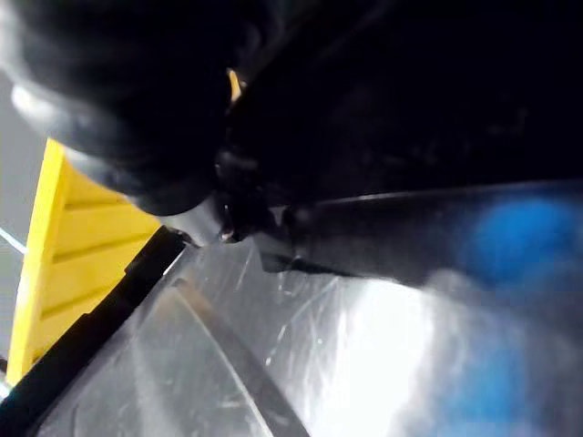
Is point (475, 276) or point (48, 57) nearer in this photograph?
point (48, 57)

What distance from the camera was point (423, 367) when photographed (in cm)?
7.8

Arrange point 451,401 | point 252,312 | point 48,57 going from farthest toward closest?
point 252,312 → point 451,401 → point 48,57

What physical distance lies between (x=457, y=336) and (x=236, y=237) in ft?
0.280

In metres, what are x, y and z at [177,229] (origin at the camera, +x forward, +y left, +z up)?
(0.108, 0.038, 0.001)

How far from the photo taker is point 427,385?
7.8 centimetres

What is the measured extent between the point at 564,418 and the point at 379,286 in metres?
0.051

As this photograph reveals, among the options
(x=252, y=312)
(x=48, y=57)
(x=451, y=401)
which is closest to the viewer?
(x=48, y=57)

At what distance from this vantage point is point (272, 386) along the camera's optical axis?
3.71 inches

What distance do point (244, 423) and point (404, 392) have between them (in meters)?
0.053

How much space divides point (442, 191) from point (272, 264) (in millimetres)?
63

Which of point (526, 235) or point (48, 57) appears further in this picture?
point (526, 235)

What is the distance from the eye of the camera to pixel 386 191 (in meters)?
0.098

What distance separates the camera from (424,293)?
83mm

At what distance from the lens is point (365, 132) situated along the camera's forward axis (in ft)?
0.290

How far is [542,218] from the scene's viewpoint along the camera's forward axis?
7.5 cm

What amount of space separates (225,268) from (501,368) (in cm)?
9.8

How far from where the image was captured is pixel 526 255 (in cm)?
7.5

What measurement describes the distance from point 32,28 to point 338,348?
98mm

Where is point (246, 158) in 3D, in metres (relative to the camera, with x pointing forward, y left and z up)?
(0.108, 0.012, 0.027)

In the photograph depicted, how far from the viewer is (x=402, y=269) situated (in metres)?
0.088

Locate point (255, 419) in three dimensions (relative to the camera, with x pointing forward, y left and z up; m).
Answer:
(0.094, 0.007, -0.061)

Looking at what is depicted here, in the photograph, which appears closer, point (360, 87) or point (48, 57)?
point (48, 57)
